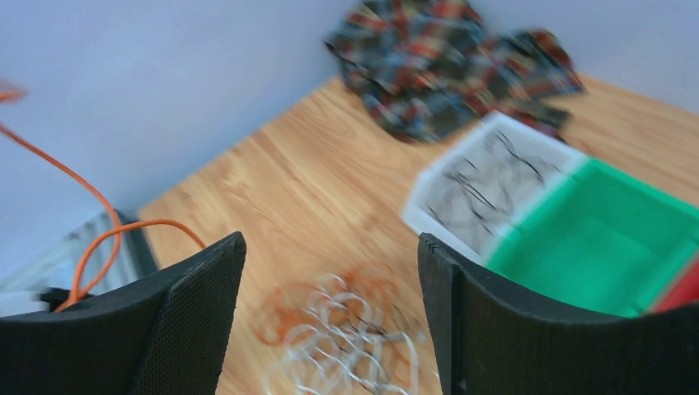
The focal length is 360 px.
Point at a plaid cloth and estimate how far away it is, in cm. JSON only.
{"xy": [430, 73], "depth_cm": 59.8}
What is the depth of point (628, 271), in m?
0.38
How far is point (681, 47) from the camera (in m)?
0.44
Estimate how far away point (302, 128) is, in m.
0.66
